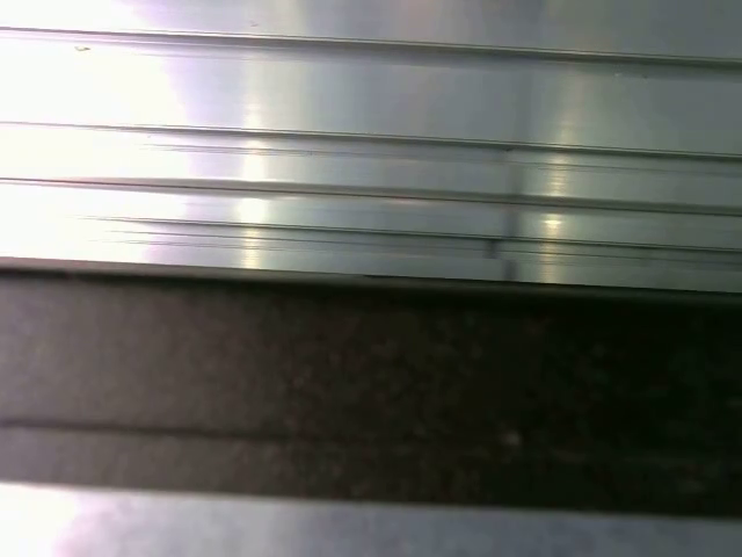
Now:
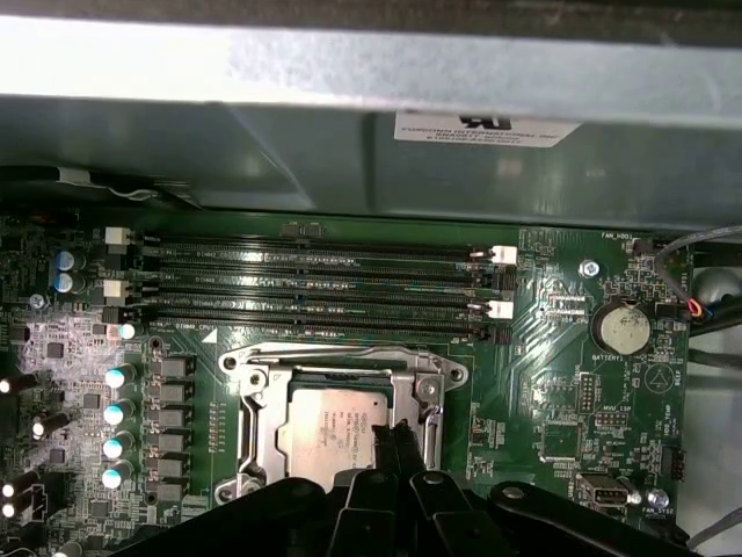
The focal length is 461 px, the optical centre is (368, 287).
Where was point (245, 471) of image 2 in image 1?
out of view
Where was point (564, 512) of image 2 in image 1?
on the gripper
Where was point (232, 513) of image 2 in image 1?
on the gripper
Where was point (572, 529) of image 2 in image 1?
on the gripper
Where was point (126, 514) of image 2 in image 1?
out of view
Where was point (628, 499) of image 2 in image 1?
out of view
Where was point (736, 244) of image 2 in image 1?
out of view
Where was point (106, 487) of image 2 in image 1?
out of view
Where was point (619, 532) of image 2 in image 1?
on the gripper
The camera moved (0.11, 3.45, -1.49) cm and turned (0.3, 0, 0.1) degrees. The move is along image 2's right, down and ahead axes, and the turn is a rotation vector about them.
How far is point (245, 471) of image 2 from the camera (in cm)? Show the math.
Same point in image 1: out of view, so can't triangulate
Estimated depth ~ 18.7 cm
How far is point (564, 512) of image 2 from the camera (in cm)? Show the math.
Same point in image 1: it moves with the camera, so can't triangulate
Estimated depth ~ 9.8 cm
